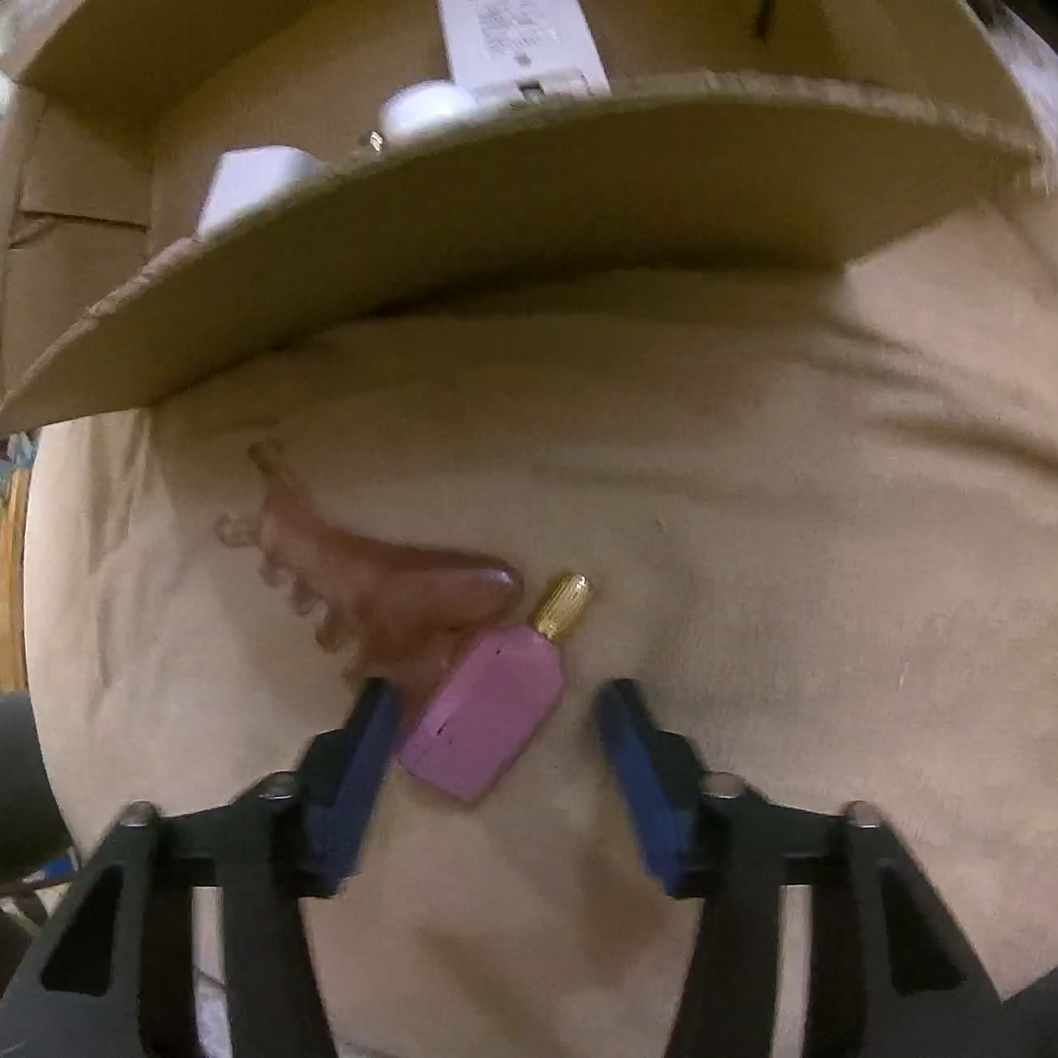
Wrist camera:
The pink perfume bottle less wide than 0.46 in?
No

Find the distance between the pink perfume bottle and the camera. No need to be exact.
About 4 in

